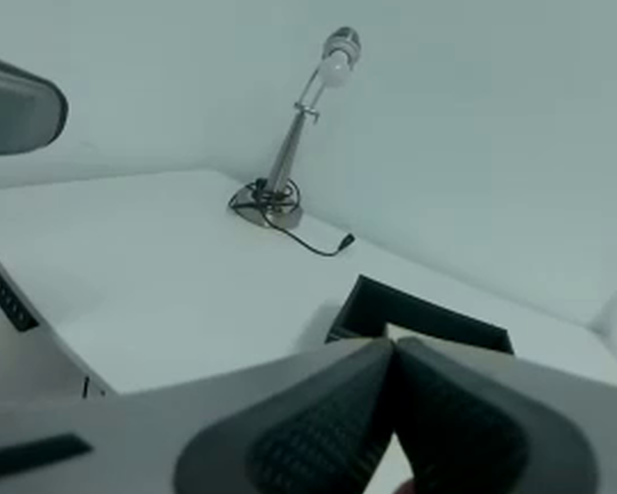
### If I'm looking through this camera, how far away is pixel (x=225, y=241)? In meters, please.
Looks like 0.619 m.

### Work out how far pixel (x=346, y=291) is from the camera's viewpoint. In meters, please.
Close to 0.588 m.

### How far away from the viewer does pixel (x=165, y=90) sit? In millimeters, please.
Close to 715 mm.

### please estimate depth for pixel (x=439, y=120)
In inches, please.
Roughly 26.8 in.

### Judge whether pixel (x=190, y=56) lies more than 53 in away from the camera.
no

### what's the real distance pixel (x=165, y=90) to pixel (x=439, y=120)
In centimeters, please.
It's about 61.8 cm.

